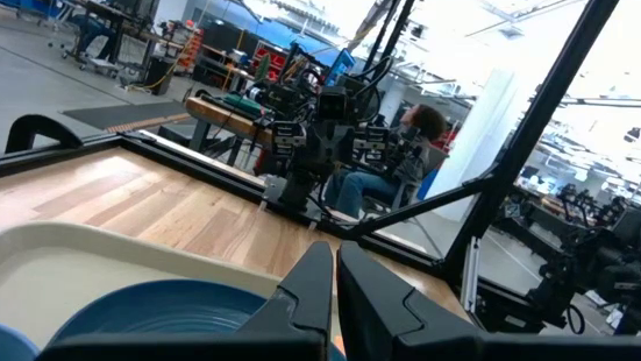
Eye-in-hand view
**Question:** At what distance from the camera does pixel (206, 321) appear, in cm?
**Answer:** 31.7

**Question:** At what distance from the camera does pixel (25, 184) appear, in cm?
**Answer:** 47.3

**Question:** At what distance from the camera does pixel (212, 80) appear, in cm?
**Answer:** 527.8

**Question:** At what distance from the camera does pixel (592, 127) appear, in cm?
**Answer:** 452.9

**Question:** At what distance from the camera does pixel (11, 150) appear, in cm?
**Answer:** 54.9

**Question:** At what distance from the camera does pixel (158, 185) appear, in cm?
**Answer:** 64.5

